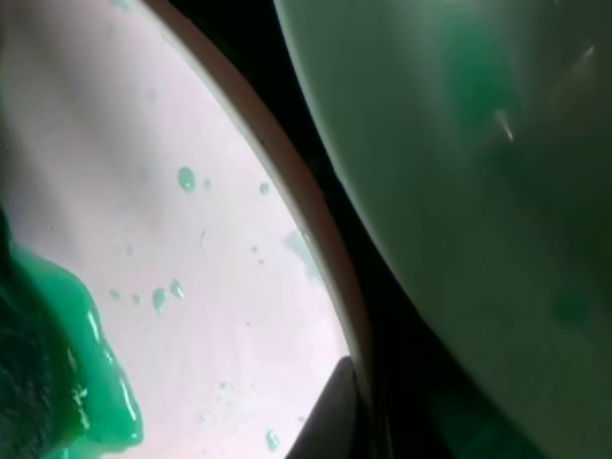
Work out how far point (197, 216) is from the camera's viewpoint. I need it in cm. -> 10.9
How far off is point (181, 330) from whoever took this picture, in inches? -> 5.0
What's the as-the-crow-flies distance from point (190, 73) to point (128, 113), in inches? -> 0.8
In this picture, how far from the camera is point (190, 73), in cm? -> 9.5
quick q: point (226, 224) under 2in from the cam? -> Nope.
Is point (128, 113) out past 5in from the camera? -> Nope.
